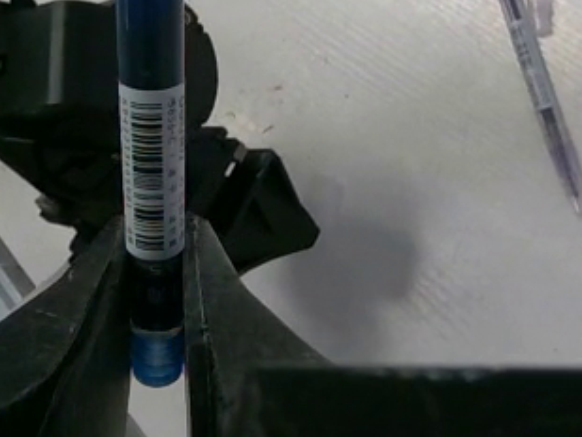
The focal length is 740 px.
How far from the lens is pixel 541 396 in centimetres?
3.7

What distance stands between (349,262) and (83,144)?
8.03 inches

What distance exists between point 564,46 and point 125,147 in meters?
0.330

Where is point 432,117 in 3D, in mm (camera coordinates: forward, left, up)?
(419, -77, 56)

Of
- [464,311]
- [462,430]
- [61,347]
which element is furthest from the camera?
[464,311]

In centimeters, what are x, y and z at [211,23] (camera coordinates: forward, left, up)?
(49.8, 5.4, 13.4)

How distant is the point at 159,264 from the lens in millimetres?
120

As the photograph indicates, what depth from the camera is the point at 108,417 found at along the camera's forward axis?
0.100 meters

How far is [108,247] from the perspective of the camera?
123mm

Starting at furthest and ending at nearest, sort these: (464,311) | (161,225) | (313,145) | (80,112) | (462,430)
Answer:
1. (313,145)
2. (464,311)
3. (80,112)
4. (161,225)
5. (462,430)

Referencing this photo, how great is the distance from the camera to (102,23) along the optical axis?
9.12 inches

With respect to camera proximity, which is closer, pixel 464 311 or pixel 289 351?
pixel 289 351

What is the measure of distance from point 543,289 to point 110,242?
30.8 cm

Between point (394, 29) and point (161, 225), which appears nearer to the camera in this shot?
point (161, 225)

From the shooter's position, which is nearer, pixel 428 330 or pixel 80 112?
pixel 80 112

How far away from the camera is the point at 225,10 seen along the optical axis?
1.616ft

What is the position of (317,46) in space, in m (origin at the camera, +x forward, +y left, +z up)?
(0.455, -0.016, 0.106)

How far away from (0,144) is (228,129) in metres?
0.216

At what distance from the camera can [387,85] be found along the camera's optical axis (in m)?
0.433

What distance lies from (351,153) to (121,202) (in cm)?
16.3

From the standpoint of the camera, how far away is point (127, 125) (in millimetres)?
105

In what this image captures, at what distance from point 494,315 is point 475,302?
1.1 centimetres

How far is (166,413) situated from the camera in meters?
0.510
